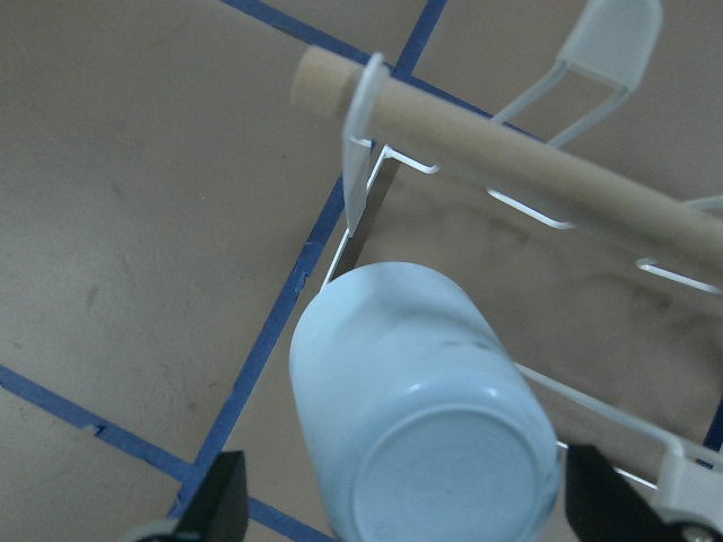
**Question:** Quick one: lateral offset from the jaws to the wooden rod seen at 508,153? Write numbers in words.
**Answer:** right two centimetres

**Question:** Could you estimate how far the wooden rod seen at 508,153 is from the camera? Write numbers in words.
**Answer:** eleven centimetres

